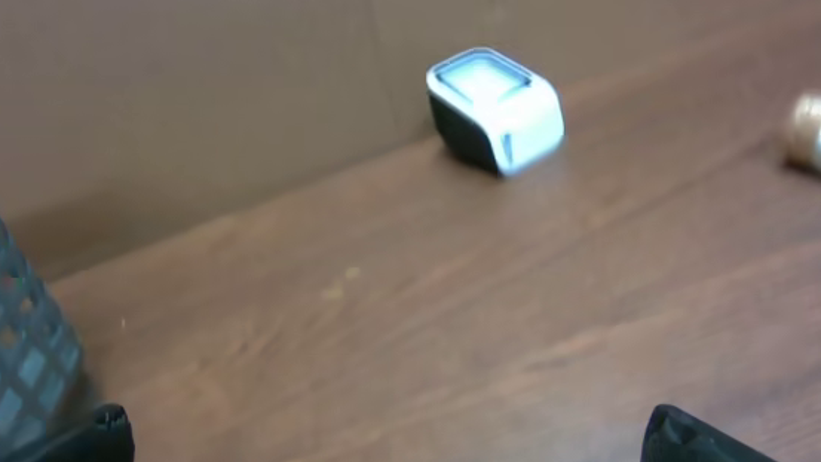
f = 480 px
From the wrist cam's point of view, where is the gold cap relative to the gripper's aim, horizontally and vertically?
31.4 cm right and 2.3 cm up

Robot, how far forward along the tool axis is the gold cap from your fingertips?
29.0 cm

